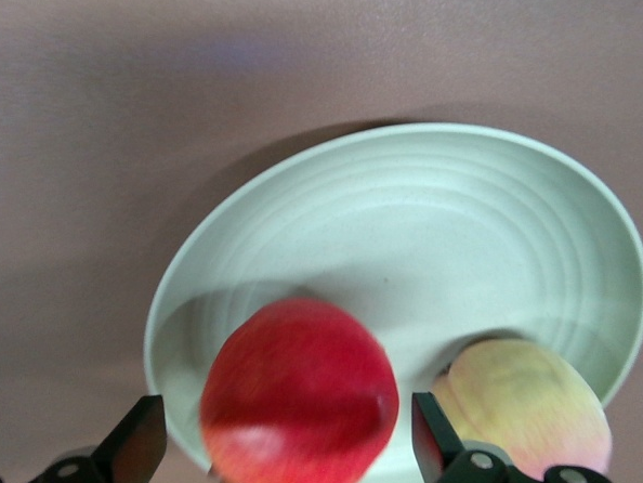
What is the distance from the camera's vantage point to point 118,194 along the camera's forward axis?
169 mm

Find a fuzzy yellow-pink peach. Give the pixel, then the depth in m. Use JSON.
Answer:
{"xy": [525, 405], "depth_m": 0.173}

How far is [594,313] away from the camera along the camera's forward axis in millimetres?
200

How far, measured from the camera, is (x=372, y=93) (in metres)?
0.16

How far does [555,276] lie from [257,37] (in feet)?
0.54

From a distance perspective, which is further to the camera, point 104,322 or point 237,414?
point 104,322

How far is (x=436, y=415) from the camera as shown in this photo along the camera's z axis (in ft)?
0.42

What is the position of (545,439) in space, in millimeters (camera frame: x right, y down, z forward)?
(89, 79, 165)

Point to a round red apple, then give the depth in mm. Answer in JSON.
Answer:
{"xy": [298, 409], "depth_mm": 134}

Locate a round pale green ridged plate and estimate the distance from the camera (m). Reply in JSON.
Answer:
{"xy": [421, 247], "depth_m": 0.186}

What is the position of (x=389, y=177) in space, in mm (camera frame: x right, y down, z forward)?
(27, -25, 167)

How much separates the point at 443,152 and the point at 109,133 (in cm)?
12.7

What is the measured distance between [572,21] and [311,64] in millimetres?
96

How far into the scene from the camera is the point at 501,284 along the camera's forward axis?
0.20 meters

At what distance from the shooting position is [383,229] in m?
0.18

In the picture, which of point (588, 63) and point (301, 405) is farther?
point (588, 63)

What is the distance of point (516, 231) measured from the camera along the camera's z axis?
0.18 meters

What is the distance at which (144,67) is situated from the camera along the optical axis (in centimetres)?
14.9

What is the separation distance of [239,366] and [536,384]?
0.413 ft

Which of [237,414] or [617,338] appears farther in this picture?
[617,338]
